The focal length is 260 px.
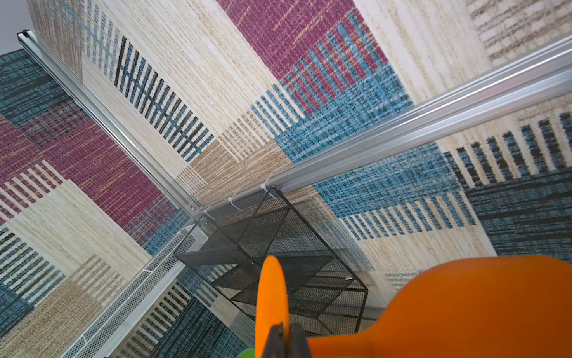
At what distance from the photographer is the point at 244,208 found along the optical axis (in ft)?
1.807

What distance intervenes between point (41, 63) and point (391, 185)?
824 mm

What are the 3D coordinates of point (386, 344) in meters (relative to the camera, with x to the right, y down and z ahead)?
(0.046, 0.072, 0.118)

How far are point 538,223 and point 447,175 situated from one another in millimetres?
116

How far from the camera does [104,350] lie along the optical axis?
0.517 m

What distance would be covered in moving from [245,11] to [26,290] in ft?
2.156

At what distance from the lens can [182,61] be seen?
42.9cm

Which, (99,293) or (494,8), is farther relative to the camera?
(99,293)

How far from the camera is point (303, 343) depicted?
8.0 centimetres

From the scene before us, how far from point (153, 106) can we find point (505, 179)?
0.604m

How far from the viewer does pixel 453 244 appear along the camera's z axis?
1.325ft

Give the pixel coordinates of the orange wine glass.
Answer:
(513, 338)

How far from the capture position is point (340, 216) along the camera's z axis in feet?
1.625

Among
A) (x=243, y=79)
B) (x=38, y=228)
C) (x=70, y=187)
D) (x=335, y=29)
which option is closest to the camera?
(x=335, y=29)

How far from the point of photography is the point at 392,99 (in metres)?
0.316

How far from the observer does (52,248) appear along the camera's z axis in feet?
1.855

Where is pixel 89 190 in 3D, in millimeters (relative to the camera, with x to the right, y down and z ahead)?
(-478, 28, 635)

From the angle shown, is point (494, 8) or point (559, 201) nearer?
point (494, 8)
